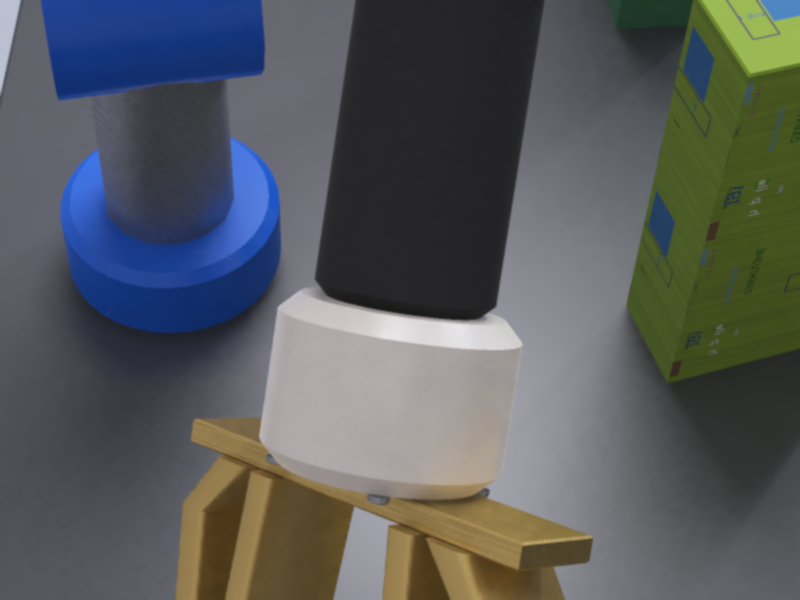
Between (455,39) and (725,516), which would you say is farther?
(725,516)

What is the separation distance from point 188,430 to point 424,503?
275mm

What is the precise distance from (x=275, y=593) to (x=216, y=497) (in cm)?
2.7

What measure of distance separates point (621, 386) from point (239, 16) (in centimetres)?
20.7

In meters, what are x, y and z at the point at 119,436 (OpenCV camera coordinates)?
(-0.103, 0.050, 0.618)

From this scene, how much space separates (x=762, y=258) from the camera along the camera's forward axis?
59.5 centimetres

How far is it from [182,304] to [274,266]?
0.045 metres

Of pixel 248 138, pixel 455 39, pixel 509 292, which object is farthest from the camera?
pixel 248 138

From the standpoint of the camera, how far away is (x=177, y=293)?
0.625m

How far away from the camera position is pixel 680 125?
1.880ft

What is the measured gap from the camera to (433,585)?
36.0cm

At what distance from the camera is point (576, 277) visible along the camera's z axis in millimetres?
672

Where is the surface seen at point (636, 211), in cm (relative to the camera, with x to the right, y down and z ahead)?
(9.7, -3.6, 69.5)

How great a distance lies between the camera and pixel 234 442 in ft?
1.318

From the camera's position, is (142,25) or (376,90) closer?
(376,90)

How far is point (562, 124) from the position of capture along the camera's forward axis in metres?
0.726

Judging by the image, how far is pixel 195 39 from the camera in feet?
1.789

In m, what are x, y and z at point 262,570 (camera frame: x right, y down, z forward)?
(-0.032, 0.063, 0.393)

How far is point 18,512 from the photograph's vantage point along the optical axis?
596mm

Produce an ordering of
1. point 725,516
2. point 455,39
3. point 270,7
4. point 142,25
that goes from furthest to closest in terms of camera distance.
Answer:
point 270,7, point 725,516, point 142,25, point 455,39

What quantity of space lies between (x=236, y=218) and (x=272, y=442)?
28.0 cm

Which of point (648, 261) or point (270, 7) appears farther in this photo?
point (270, 7)
